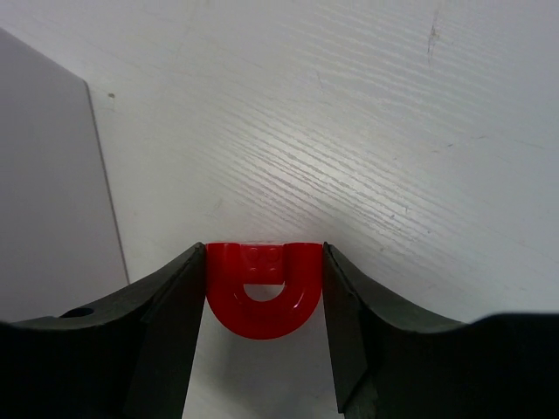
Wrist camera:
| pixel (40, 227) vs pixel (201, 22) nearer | Pixel (40, 227). |
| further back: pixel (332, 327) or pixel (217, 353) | Pixel (217, 353). |
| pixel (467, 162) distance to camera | 17 cm. |
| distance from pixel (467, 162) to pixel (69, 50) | 23 cm. |
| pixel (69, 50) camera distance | 20 cm. |
